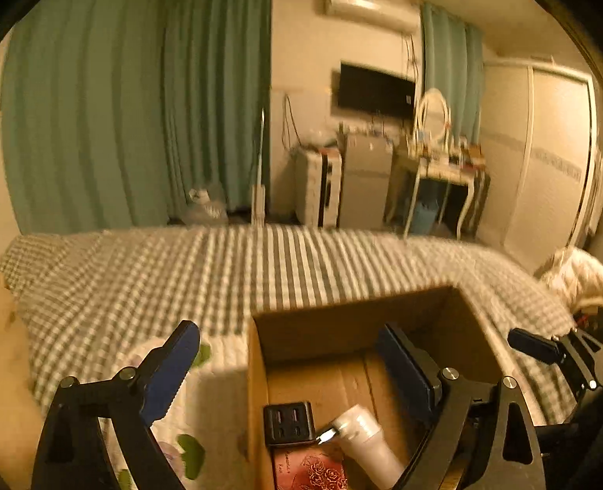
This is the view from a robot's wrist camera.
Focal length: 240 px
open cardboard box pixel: (356, 305)
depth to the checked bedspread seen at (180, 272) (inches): 14
